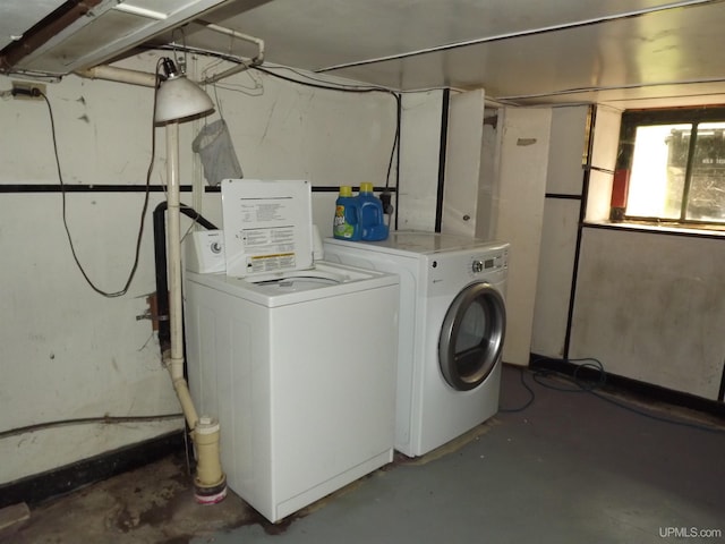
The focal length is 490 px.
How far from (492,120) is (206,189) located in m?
1.94

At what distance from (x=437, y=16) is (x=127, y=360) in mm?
1817

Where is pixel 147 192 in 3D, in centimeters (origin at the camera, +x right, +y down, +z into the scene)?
(-89, -33, 204)

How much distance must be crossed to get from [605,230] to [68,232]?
2972mm

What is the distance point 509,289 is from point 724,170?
57.6 inches

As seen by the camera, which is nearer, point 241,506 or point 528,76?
point 241,506

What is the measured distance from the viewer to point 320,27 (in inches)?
70.5

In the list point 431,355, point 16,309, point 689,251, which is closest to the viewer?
point 16,309

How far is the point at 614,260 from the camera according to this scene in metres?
3.12

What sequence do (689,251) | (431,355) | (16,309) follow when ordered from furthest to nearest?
(689,251) → (431,355) → (16,309)

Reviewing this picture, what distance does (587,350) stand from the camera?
329 centimetres

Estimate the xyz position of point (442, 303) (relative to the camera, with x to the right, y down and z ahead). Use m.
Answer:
(0.36, 0.14, 2.19)

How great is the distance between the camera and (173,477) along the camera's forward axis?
2.13 metres

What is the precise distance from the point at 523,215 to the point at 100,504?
284 centimetres

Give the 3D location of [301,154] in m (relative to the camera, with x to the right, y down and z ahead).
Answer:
(-0.31, -0.61, 2.54)

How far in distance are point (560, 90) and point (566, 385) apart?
6.01 ft

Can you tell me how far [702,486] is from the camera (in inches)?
85.1

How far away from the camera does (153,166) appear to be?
2.04m

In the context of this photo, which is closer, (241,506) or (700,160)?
(241,506)

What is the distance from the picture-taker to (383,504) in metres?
1.99

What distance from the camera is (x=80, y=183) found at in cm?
188

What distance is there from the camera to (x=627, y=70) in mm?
2254

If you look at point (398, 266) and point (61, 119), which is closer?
point (61, 119)
